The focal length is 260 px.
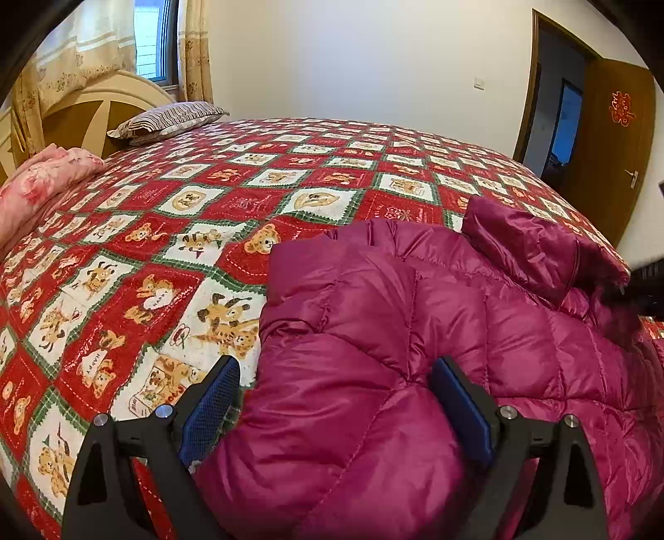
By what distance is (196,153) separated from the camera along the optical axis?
0.50 m

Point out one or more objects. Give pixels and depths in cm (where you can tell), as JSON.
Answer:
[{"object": "striped pillow", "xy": [165, 121], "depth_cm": 75.2}, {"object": "light switch", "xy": [479, 84]}, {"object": "red paper ornament", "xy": [621, 108]}, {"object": "cream arched headboard", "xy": [96, 111]}, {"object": "pink floral pillow", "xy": [37, 182]}, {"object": "metal handle", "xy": [634, 177]}]

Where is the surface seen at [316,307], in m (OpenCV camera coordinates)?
(-0.008, 0.009, 0.110)

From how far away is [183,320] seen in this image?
14.7 centimetres

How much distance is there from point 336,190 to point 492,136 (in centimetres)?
199.1

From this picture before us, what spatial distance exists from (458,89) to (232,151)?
1801 millimetres

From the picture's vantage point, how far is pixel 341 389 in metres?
0.09

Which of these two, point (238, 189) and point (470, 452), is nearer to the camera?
point (470, 452)

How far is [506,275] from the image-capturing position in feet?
0.55

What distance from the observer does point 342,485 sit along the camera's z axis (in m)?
0.07

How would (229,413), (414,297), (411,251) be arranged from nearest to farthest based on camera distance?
(229,413)
(414,297)
(411,251)

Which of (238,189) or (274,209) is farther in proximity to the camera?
(238,189)

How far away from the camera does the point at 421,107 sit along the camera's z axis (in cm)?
145.5

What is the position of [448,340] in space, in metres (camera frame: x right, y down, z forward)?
(0.056, 0.027, 0.115)

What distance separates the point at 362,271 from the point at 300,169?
308 millimetres

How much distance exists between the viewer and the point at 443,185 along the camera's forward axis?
13.84 inches

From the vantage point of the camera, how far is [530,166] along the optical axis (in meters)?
2.60

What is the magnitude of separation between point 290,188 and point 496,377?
0.30m
